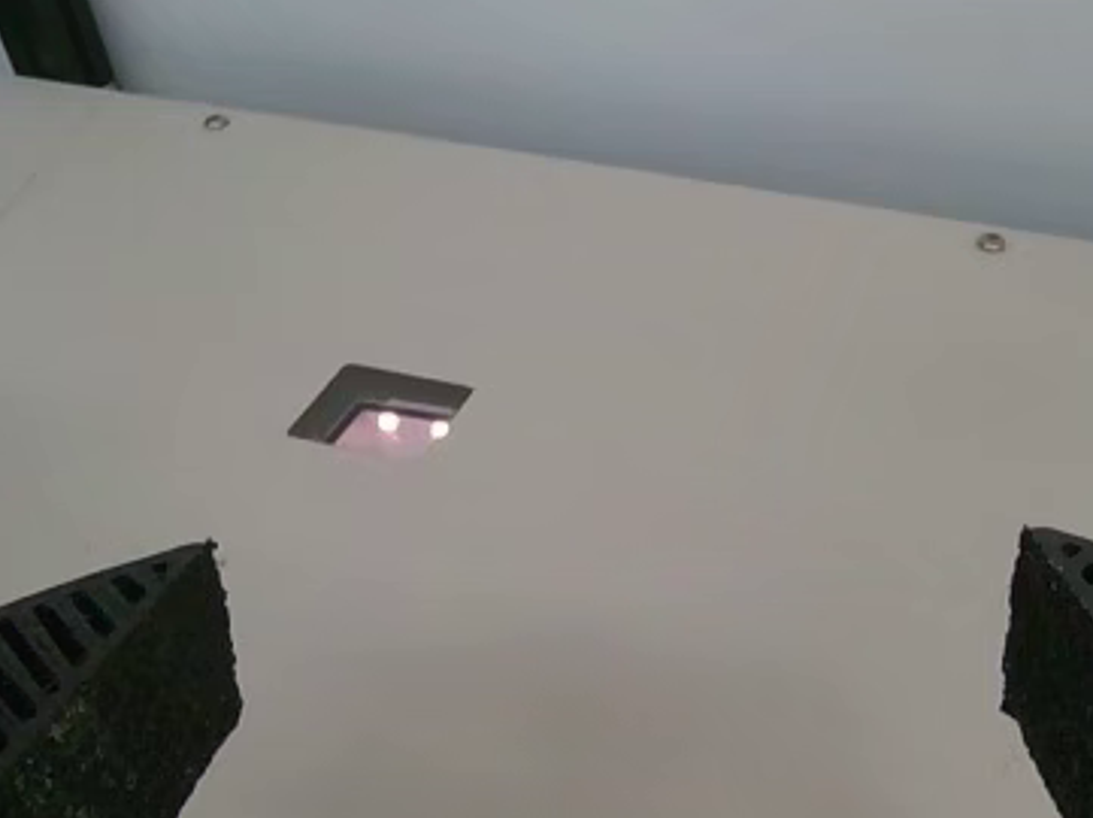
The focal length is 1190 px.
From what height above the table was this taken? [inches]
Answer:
12.5
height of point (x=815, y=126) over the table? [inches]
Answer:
0.6
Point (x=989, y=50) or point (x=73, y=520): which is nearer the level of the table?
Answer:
point (x=73, y=520)
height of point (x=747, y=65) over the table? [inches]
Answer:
1.7
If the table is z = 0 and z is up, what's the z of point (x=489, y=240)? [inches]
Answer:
0.0
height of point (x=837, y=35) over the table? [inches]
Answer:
2.5
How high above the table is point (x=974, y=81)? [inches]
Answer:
1.9
